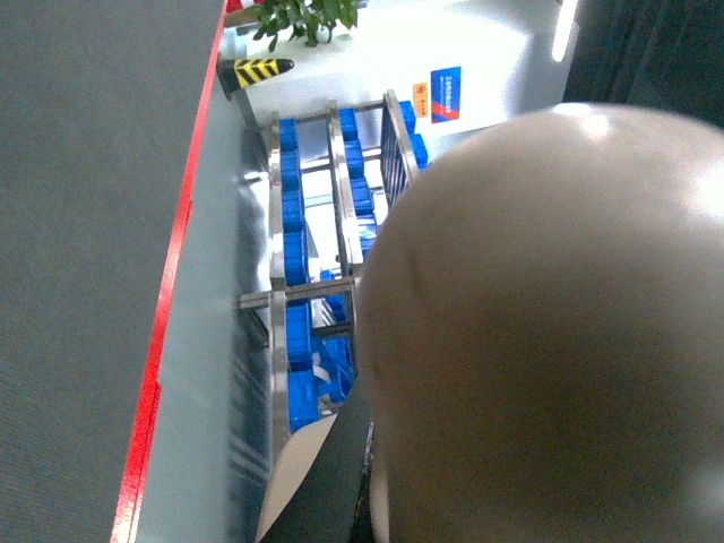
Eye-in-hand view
camera range to the point at (x=46, y=49) = 35.7 centimetres
the point at (x=416, y=189) depth estimate = 6.7 centimetres
closest to lens, the point at (x=103, y=22) or the point at (x=35, y=275) = the point at (x=35, y=275)
sensor-to-point at (x=121, y=442) distance = 34.6 centimetres
the point at (x=606, y=371) z distance from camera = 4.9 centimetres
